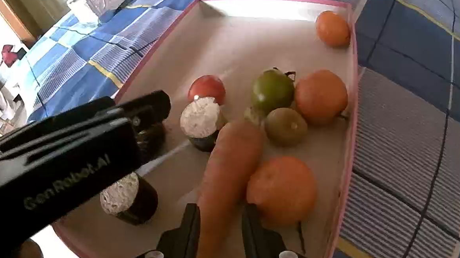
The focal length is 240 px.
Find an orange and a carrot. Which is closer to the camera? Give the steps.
Orange: at (283, 188), depth ~ 11.8 cm
Carrot: at (237, 153), depth ~ 14.0 cm
Comparison: 11.8 < 14.0
Answer: orange
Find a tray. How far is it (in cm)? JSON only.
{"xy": [230, 37], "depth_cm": 24.5}
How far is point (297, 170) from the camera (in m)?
0.121
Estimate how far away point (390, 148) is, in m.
0.143
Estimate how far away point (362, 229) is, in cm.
12.3
